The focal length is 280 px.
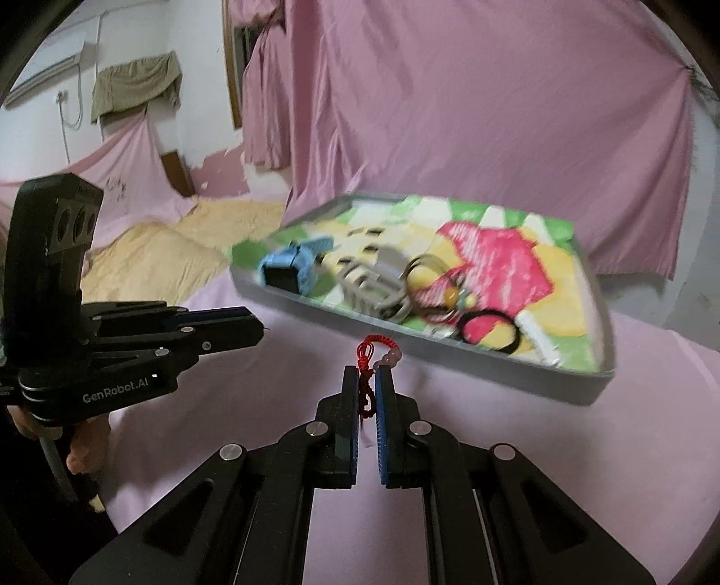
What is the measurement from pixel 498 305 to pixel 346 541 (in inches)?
8.72

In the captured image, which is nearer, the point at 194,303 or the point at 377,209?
the point at 194,303

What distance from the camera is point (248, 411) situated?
0.173m

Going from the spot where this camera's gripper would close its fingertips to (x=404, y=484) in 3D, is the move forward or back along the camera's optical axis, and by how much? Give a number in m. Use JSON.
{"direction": "back", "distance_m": 0.063}

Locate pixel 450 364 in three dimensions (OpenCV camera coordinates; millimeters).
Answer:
(61, 42, 180)

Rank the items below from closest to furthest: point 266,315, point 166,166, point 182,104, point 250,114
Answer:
point 266,315 → point 250,114 → point 182,104 → point 166,166

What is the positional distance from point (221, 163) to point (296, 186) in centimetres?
115.6

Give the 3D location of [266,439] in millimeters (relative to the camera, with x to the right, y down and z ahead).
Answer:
(-62, 88, 156)

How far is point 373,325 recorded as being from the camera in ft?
0.617

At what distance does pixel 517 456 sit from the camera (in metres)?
0.062

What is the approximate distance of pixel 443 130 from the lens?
0.770 meters

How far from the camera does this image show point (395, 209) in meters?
0.392

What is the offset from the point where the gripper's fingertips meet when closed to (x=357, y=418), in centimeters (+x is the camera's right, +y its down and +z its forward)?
(-0.3, 0.4, -3.6)

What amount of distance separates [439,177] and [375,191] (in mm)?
227

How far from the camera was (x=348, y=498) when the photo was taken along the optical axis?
126 millimetres

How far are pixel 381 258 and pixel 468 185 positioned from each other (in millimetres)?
784

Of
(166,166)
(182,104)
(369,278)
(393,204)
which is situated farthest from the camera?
(166,166)

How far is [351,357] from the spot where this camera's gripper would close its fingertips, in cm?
7.6

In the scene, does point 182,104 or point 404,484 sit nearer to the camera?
point 404,484

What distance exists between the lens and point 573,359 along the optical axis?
16.6cm

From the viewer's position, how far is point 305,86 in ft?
2.711

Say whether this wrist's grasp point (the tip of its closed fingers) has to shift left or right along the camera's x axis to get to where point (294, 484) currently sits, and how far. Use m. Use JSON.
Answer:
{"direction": "left", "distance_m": 0.018}

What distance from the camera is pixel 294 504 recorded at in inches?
1.99

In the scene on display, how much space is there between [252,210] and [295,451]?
66.20 inches

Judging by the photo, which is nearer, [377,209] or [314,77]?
[377,209]

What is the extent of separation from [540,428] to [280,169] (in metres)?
1.604

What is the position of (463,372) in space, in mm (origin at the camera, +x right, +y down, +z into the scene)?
(71, 48, 180)
